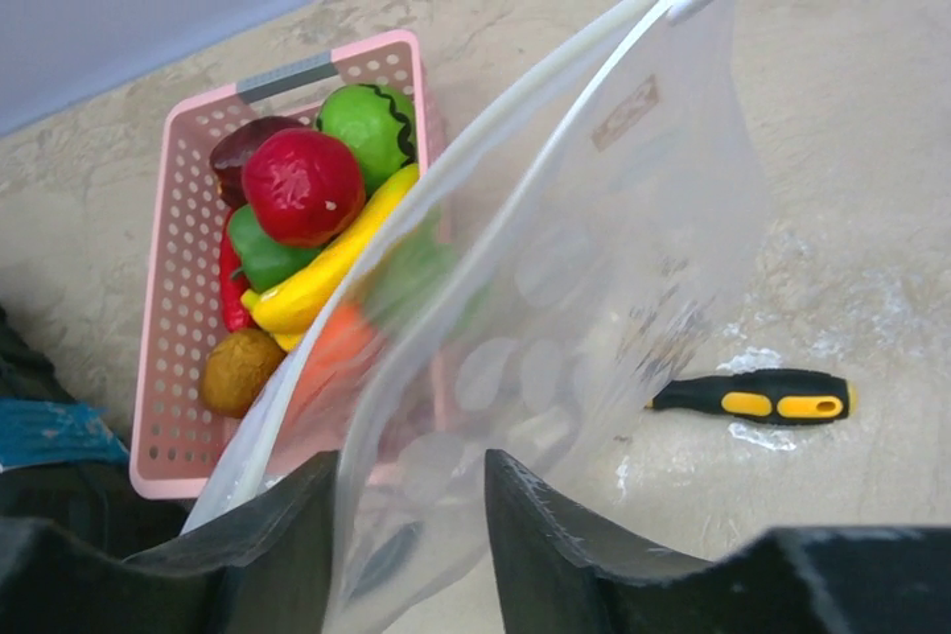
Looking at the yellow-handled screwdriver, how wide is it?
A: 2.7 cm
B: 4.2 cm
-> A
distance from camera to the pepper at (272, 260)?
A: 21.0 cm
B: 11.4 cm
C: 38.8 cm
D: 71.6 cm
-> C
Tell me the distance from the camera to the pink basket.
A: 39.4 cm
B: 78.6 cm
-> A
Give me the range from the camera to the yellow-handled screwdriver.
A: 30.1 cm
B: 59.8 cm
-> A
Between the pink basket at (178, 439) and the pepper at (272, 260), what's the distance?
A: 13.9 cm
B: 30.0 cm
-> A
